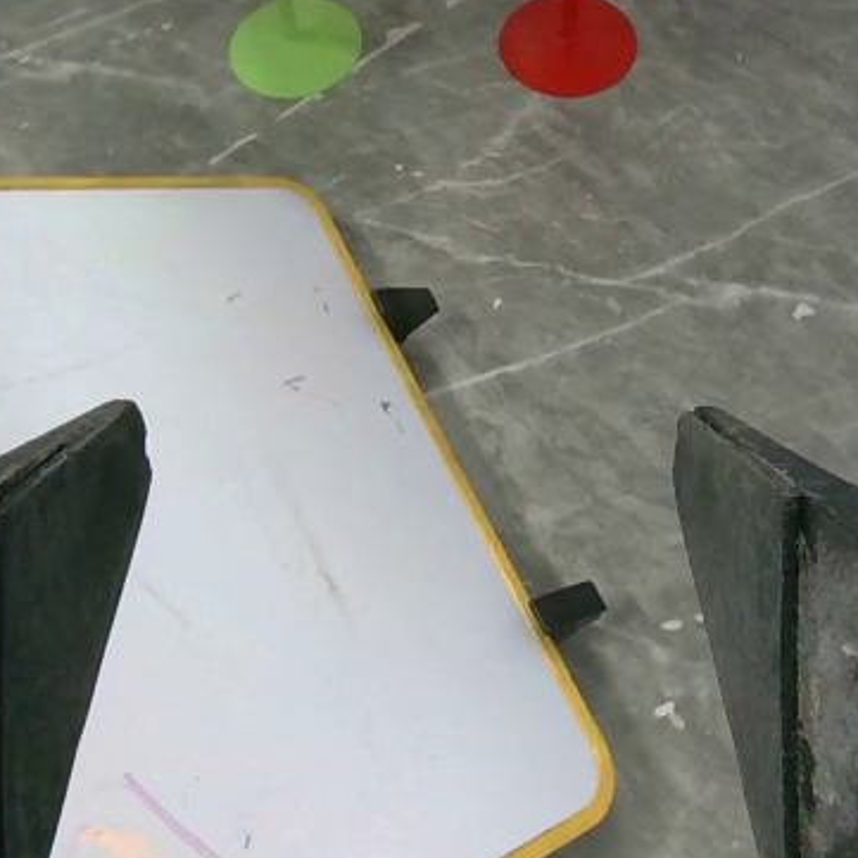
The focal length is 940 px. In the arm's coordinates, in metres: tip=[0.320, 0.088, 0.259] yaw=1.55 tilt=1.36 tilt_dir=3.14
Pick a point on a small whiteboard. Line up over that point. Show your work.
Small whiteboard: pixel (336, 707)
Where the gripper would land: (472, 626)
Offset right in the picture ≈ -0.041 m
Offset up in the picture ≈ -0.030 m
Picture right, in the arm's axes = (cos(yaw), sin(yaw)) = (cos(1.55), sin(1.55)) = (0.021, 1.000)
Picture up, in the arm's axes = (-sin(yaw), cos(yaw)) = (-1.000, 0.021)
Move = offset right × picture right + offset up × picture up = -0.041 × (0.021, 1.000) + (-0.030) × (-1.000, 0.021) = (0.029, -0.042) m
Goal = tip + move = (0.320, 0.088) + (0.029, -0.042) = (0.349, 0.046) m
Distance to move = √(0.029² + (-0.042)²) = 0.051 m
Already lined up (within 0.02 m)? 0.051 ≥ 0.02, so no
